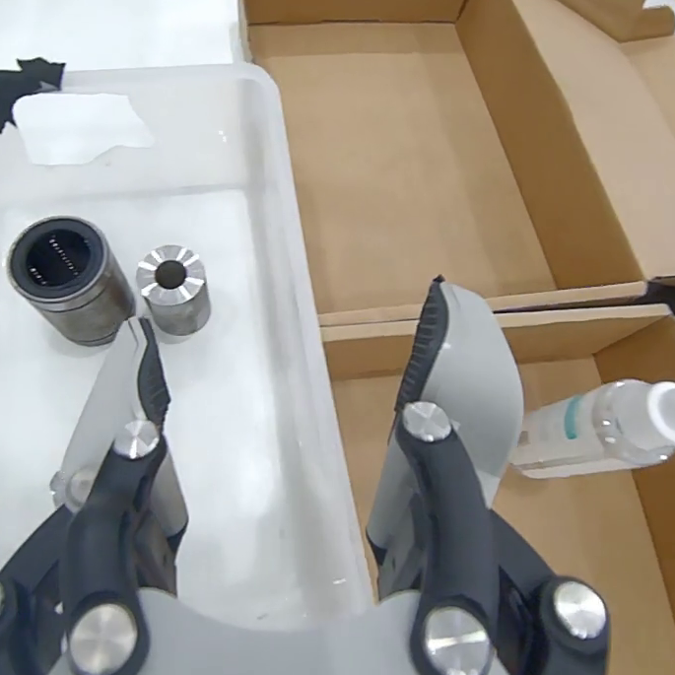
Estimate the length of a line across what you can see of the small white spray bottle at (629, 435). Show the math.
True size ≈ 3.9 cm
Edge pixels: (623, 381), (633, 467)
Size in pixels = √((633 − 623)² + (467 − 381)²) = 87 px
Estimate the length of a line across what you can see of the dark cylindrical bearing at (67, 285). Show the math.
True size ≈ 4.8 cm
Edge pixels: (41, 313), (106, 245)
Size in pixels = √((106 − 41)² + (313 − 245)²) = 94 px
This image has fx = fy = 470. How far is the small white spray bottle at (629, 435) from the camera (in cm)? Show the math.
Distance from the camera = focal length × true size / size in pixels = 470 × 3.9 / 87 = 21.1 cm
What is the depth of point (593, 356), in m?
0.324
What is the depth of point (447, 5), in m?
0.423
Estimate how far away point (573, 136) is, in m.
0.318
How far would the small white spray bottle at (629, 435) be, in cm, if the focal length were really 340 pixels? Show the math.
Distance from the camera = focal length × true size / size in pixels = 340 × 3.9 / 87 = 15.2 cm
